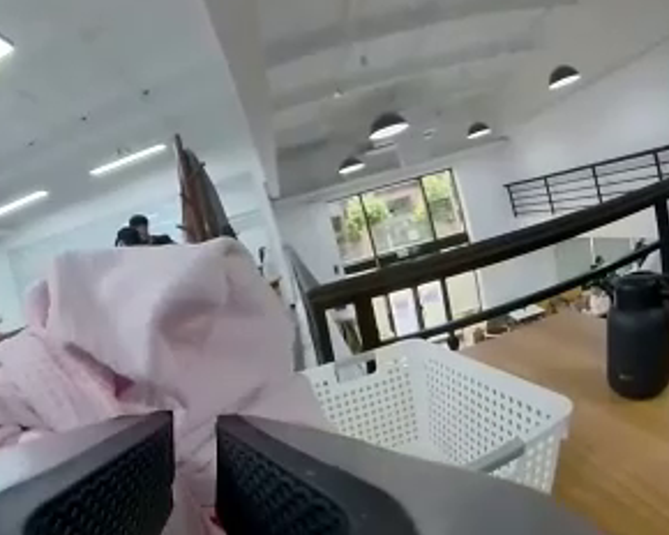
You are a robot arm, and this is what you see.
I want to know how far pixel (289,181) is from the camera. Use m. 6.94 m or so.
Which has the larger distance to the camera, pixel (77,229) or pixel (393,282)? pixel (77,229)
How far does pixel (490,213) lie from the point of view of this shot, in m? I'd say 7.64 m.
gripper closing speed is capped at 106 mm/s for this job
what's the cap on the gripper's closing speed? it's capped at 106 mm/s.
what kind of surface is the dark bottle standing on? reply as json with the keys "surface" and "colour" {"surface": "wooden tabletop", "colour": "light brown"}
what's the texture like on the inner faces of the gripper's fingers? they're black with a bumpy, grid-like texture.
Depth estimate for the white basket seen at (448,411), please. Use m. I'd say 0.59 m.
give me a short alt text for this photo gripper near pink fabric and a laundry basket
